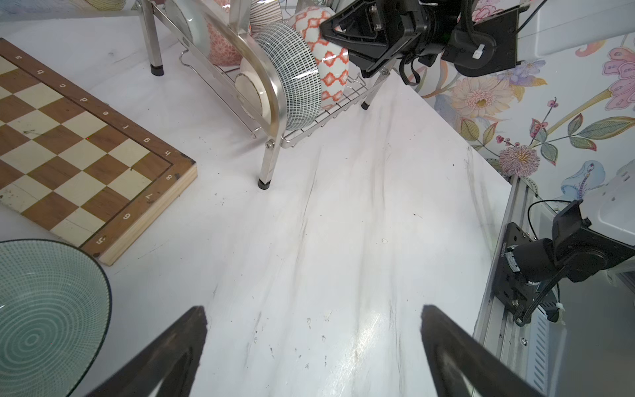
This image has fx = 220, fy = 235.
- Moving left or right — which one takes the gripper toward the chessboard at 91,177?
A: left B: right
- A
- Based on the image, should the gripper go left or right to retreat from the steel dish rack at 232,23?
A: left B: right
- B
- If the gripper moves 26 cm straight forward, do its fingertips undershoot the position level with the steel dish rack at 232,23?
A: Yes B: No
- B
